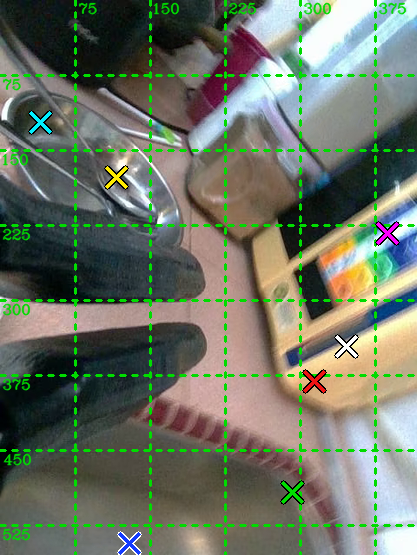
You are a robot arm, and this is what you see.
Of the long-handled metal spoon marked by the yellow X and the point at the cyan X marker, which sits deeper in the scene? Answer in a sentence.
In this photo, of the long-handled metal spoon marked by the yellow X and the point at the cyan X marker, the more distant one is the long-handled metal spoon marked by the yellow X.
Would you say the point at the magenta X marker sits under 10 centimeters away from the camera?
Nope.
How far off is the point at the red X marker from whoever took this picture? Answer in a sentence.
The z-distance from the camera to the point at the red X marker is 32.3 centimeters.
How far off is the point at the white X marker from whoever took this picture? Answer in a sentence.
The distance from the camera to the point at the white X marker is 30.1 centimeters.
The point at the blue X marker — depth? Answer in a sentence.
The camera is separated from the point at the blue X marker by 31.7 centimeters.
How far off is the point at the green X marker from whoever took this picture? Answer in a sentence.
The z-distance from the camera to the point at the green X marker is 30.9 centimeters.
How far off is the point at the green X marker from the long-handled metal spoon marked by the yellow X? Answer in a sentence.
The actual distance between the long-handled metal spoon marked by the yellow X and the point at the green X marker is close to 33.1 centimeters.
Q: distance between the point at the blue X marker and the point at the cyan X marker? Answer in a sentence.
The vector from the point at the blue X marker to the point at the cyan X marker has a length of 37.3 centimeters.
